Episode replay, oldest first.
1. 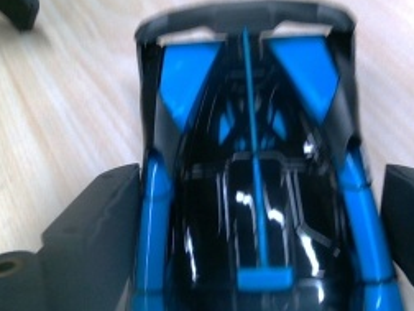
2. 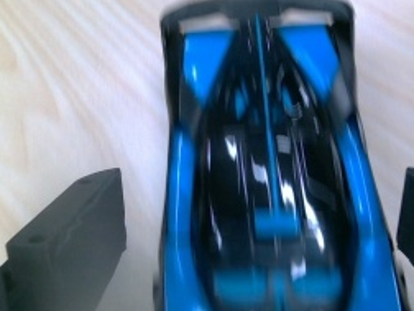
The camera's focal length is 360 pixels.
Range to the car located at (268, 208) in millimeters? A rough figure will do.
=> 96
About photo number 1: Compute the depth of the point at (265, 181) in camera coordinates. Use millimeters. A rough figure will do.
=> 78
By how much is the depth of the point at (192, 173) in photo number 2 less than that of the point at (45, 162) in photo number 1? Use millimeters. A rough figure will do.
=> 27
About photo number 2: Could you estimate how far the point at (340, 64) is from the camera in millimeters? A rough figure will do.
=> 117
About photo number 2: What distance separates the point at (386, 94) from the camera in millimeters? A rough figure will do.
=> 144
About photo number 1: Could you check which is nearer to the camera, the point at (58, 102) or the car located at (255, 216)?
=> car located at (255, 216)
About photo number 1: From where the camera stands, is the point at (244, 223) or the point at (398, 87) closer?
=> point at (244, 223)
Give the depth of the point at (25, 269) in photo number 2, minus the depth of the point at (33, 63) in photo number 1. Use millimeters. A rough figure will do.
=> -98
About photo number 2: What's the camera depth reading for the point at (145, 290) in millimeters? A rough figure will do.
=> 118
